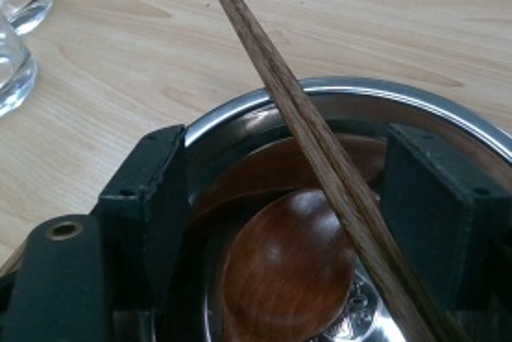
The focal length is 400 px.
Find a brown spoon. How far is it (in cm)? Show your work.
Pixel: (289, 259)
Edges: (224, 270), (352, 270)
Size in the image = 352 - 224 = 128 px
Physical size ≈ 4.3 cm
Depth = focal length × physical size / size in the image = 400 × 4.3 / 128 = 13.4 cm
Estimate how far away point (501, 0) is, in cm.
22.0
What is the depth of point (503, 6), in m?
0.22
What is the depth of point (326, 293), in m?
0.13
